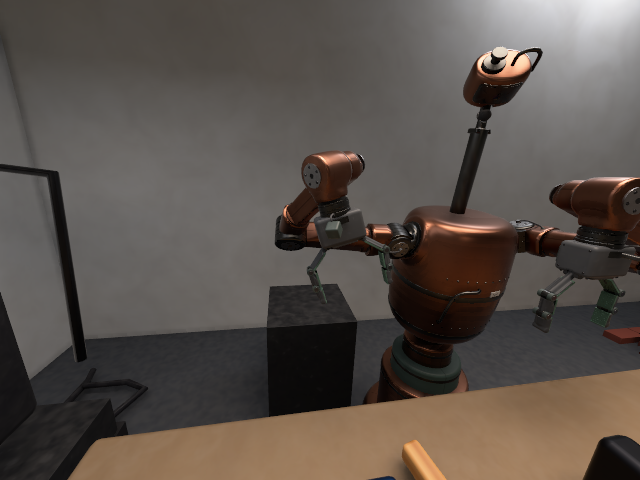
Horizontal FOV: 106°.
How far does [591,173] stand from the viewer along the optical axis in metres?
2.33

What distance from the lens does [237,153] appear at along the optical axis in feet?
5.85

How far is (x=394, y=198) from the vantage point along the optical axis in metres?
2.07

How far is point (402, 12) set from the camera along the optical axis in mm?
1725

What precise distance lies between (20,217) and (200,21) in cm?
167.2

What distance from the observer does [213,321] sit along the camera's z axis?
6.850 ft

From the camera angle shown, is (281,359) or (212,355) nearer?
(281,359)

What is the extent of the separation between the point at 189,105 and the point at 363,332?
7.244ft

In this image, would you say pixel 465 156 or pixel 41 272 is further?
pixel 41 272

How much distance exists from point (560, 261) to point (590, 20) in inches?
113.53

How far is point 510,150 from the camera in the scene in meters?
2.13

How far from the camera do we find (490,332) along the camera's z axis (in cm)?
220.9

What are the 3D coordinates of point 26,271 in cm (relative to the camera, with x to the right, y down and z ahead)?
(-186.9, 20.1, 154.9)

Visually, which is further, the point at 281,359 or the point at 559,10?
the point at 559,10

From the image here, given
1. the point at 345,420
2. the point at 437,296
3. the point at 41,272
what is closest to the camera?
the point at 345,420

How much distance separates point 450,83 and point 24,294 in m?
3.31

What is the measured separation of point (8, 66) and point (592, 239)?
277.8 cm

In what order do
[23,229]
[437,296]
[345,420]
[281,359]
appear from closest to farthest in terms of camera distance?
1. [345,420]
2. [437,296]
3. [281,359]
4. [23,229]

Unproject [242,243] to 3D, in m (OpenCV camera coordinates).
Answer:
(-0.624, 0.028, 1.958)

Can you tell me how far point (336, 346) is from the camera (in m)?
1.25

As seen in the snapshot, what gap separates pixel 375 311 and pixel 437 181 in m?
1.30

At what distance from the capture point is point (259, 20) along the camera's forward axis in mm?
1602

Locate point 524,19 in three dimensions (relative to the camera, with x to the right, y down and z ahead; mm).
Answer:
(1573, -1696, 1872)
